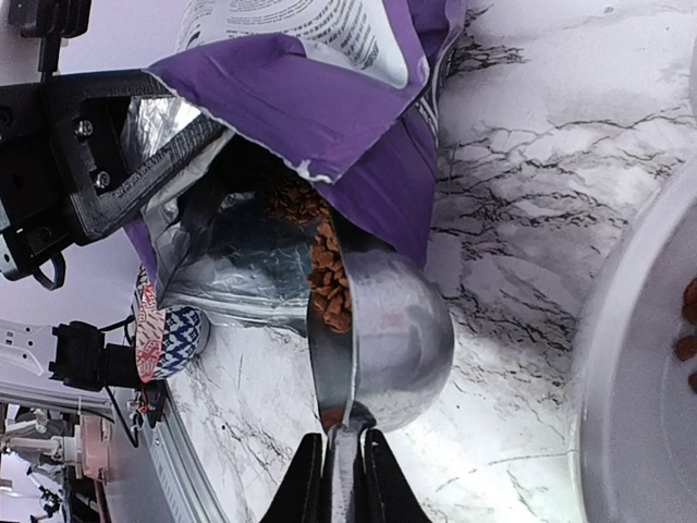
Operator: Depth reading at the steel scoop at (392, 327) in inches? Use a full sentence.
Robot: The distance between the lens and the steel scoop at (392, 327) is 3.5 inches.
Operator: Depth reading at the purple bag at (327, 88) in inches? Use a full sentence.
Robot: The distance between the lens and the purple bag at (327, 88) is 4.1 inches.
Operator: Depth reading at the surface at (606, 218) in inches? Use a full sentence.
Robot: The distance between the lens and the surface at (606, 218) is 4.8 inches.
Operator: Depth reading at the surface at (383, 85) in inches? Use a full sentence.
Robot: The distance between the lens and the surface at (383, 85) is 4.1 inches.
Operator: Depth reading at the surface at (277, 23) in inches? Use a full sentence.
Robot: The distance between the lens and the surface at (277, 23) is 6.6 inches.
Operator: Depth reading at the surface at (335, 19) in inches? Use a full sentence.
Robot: The distance between the lens and the surface at (335, 19) is 5.6 inches.
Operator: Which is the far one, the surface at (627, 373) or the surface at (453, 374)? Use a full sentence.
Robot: Between the surface at (453, 374) and the surface at (627, 373), the one that lies farther from the camera is the surface at (453, 374).
